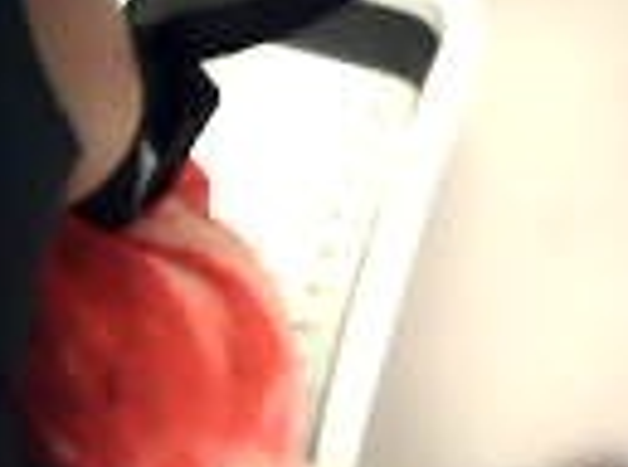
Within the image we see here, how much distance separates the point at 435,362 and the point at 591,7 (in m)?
0.37

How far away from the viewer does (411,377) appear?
0.31m

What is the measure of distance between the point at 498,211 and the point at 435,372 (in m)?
0.14

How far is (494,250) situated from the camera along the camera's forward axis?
0.956 ft

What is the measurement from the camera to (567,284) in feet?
0.90

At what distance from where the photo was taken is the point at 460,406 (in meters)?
0.29

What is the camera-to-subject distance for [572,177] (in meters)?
0.28

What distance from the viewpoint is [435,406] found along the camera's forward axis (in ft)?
0.98

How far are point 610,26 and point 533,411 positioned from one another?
0.37 meters

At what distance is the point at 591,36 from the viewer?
0.28 metres

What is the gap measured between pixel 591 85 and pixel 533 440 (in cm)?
32.2

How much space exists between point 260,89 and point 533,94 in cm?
25.2

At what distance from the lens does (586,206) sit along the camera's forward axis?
27.2 centimetres

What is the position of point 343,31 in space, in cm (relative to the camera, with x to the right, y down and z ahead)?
(1.8, -18.2, 33.7)

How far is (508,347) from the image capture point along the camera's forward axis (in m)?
0.28

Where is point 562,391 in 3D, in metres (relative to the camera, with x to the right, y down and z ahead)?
(0.182, 0.139, 0.266)

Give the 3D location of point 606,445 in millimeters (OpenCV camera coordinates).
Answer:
(215, 198, 248)

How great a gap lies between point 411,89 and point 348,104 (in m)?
0.06
